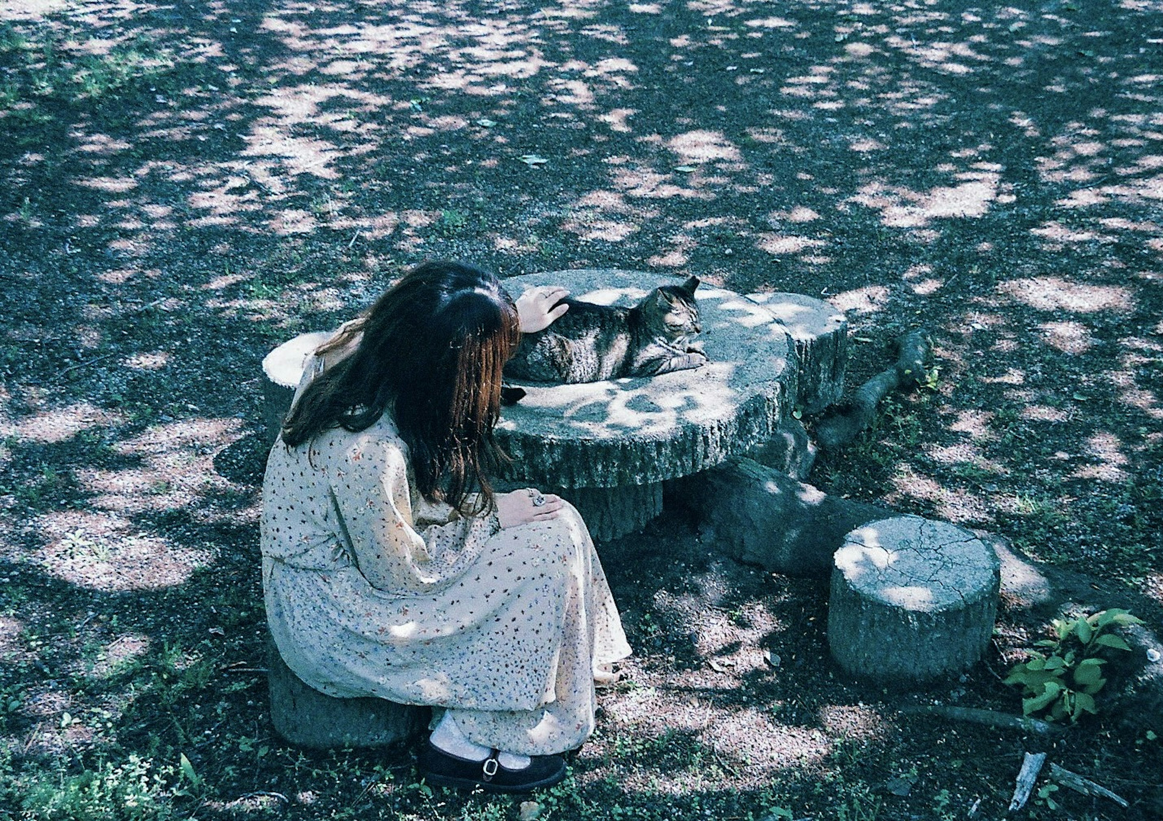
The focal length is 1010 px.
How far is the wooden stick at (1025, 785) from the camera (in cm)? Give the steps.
Endpoints: (1036, 753), (1014, 810)
Actual span ≈ 20.3 cm
Span in pixels = √((1036 - 1014)² + (810 - 753)²) = 61 px
Depth = focal length · actual span / span in pixels = 1010 · 20.3 / 61 = 336.1 cm
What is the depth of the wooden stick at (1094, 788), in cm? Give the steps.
Endpoints: (1050, 770), (1127, 807)
Actual span ≈ 28.1 cm
Span in pixels = √((1127 - 1050)² + (807 - 770)²) = 85 px
Depth = focal length · actual span / span in pixels = 1010 · 28.1 / 85 = 333.9 cm
